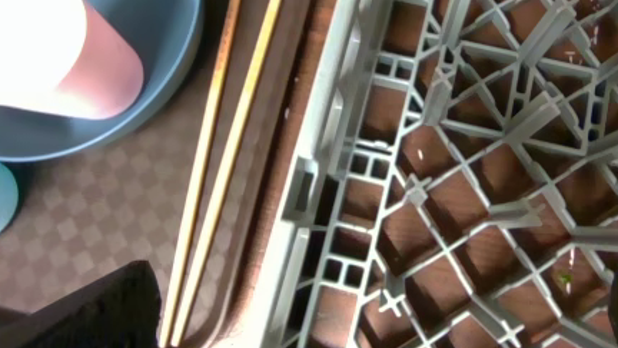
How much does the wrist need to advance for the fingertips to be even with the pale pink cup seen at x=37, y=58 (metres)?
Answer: 0.158 m
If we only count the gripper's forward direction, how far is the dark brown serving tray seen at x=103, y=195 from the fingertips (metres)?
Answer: 0.192 m
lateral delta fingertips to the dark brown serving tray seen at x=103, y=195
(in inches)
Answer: Left 7.3 in
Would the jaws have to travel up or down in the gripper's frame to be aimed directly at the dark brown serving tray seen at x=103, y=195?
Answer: Down
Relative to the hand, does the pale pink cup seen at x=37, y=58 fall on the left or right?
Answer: Left
